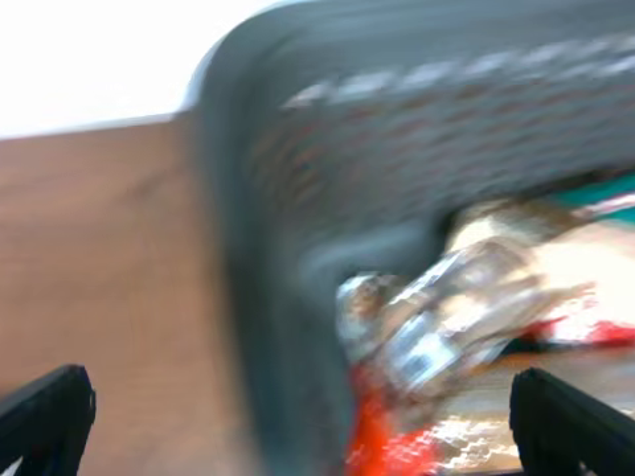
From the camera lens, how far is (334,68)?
22.6cm

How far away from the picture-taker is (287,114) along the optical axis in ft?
0.77

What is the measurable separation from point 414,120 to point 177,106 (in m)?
0.30

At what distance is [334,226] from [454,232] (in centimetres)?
10.9

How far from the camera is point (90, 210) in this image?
1.453 feet

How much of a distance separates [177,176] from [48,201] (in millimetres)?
138

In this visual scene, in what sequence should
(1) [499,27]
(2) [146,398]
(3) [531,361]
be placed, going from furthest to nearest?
(2) [146,398] → (3) [531,361] → (1) [499,27]

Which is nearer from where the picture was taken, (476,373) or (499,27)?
(499,27)

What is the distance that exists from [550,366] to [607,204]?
143 millimetres

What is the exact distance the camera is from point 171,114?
1.604 ft

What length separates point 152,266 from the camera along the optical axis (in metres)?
0.43

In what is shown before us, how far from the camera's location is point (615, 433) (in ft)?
0.22

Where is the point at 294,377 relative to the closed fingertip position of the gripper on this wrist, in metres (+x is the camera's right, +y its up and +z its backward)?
(-0.015, -0.085, -0.269)

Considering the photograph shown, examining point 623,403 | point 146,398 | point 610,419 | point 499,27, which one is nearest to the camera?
point 610,419

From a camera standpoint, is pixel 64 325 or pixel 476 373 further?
pixel 64 325

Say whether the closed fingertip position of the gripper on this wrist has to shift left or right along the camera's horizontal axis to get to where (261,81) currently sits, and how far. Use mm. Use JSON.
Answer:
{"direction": "left", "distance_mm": 21}

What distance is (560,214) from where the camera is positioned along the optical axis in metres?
0.37

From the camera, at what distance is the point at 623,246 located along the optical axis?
0.34 meters

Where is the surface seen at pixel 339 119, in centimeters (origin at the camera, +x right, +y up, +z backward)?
(1.3, 7.4, -26.8)

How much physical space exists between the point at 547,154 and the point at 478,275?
0.426 feet

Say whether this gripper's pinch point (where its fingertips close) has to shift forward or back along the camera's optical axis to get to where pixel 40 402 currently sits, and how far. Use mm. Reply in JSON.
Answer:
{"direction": "back", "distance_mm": 19}

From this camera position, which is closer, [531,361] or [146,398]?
[531,361]

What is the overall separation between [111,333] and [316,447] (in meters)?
0.22

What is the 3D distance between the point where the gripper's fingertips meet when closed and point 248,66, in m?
0.14

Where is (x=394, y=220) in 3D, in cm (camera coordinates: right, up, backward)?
(7.3, 1.7, -41.3)

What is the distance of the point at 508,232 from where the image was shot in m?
0.36

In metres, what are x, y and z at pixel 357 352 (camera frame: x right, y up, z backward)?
(0.034, -0.098, -0.371)
